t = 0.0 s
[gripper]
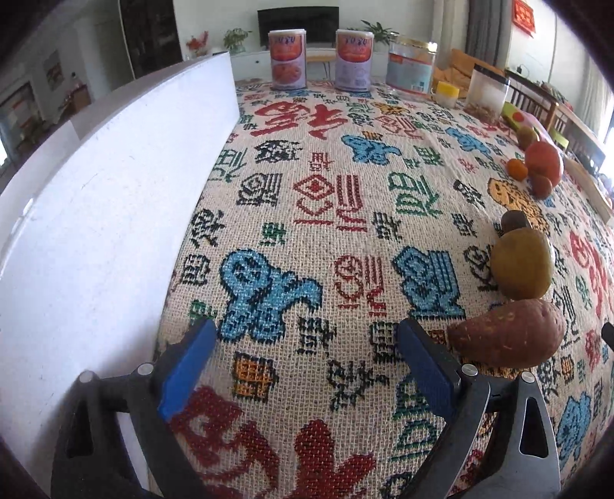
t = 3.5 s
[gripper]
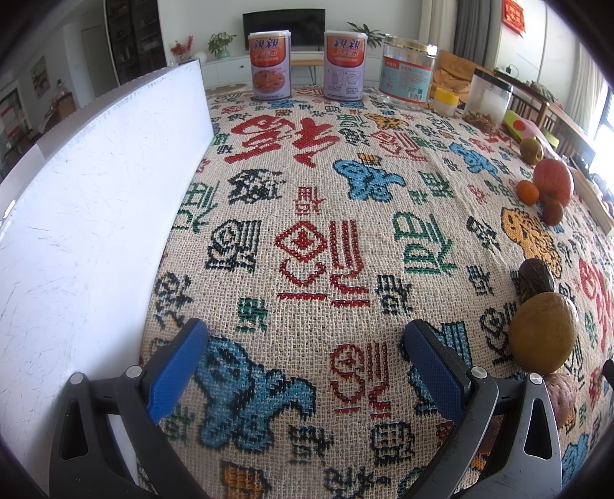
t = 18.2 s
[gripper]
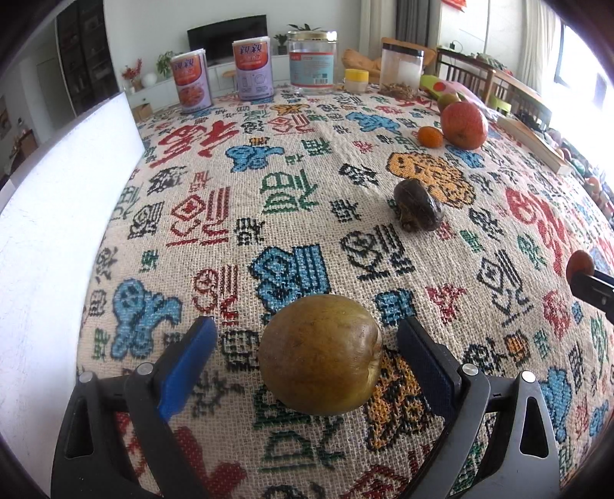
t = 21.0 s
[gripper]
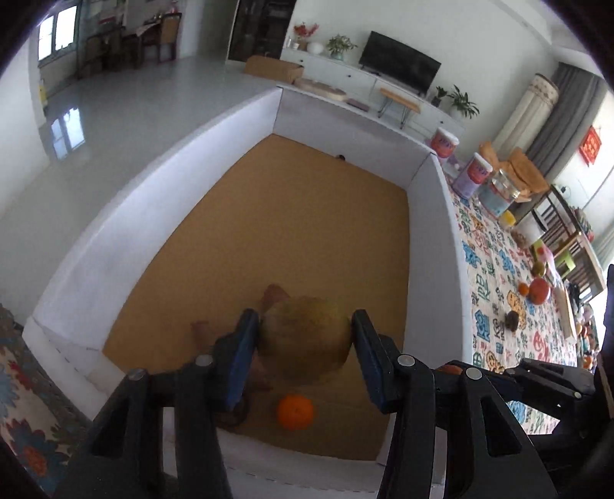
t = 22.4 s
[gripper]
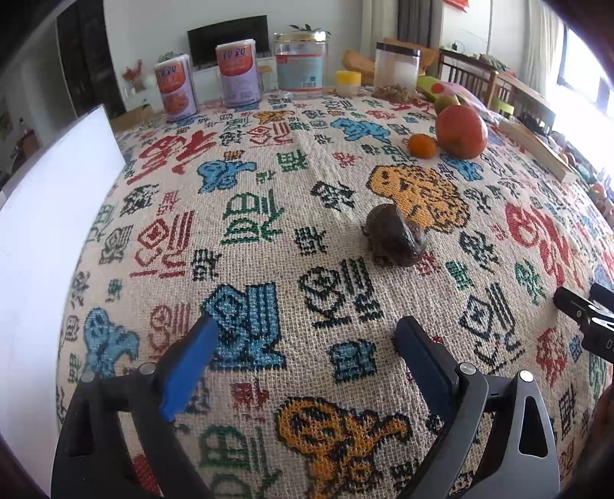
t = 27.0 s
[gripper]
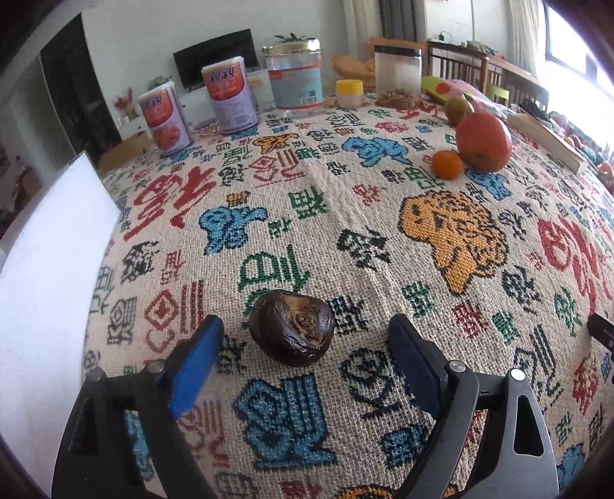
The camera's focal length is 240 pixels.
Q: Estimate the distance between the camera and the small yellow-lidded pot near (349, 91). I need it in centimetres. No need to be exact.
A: 32 cm
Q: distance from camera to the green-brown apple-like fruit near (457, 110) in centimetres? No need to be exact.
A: 25 cm
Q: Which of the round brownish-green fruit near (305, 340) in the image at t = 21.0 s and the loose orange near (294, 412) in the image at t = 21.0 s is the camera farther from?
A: The loose orange
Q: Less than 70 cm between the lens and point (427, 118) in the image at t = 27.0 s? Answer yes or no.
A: Yes
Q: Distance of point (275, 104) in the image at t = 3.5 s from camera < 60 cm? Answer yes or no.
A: Yes
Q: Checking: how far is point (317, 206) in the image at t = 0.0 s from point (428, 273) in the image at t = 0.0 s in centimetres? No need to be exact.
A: 9 cm
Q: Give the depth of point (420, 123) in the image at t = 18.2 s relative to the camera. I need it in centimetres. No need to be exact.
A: 28 cm
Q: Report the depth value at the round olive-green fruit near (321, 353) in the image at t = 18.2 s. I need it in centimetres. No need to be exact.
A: 7 cm
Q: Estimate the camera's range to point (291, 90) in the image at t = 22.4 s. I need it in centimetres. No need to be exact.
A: 33 cm
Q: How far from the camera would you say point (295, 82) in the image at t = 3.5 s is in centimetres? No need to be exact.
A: 202 cm
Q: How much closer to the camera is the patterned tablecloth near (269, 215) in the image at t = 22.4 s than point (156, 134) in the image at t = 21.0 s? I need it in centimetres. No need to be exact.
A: 108 cm
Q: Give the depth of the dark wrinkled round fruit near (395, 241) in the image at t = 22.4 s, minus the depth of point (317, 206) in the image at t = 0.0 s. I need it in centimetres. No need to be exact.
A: -5 cm
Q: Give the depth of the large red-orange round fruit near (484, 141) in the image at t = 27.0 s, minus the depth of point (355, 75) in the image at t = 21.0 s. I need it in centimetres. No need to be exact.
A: -192 cm
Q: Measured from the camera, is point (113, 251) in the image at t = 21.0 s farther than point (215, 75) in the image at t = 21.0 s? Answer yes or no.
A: No
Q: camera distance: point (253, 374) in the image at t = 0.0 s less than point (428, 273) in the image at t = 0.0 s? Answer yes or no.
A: Yes
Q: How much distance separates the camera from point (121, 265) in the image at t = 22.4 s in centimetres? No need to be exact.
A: 14 cm
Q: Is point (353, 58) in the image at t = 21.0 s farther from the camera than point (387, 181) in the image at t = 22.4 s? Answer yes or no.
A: Yes
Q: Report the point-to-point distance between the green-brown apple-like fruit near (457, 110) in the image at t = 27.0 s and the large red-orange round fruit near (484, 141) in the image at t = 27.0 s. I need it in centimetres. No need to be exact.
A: 15 cm
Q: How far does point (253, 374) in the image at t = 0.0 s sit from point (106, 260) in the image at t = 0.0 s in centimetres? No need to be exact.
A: 9 cm
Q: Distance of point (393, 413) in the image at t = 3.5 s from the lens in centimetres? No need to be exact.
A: 9 cm
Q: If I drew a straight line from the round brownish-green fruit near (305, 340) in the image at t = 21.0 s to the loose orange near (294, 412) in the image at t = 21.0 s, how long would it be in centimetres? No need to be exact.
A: 12 cm
